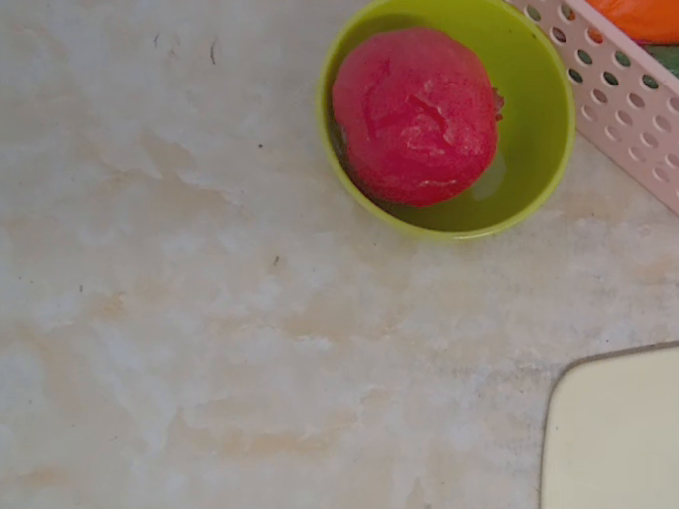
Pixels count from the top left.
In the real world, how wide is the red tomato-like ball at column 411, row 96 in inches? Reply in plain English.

Edge to edge, the red tomato-like ball at column 411, row 96 spans 2.5 inches.

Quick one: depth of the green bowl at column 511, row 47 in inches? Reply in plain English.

The camera is separated from the green bowl at column 511, row 47 by 11.8 inches.

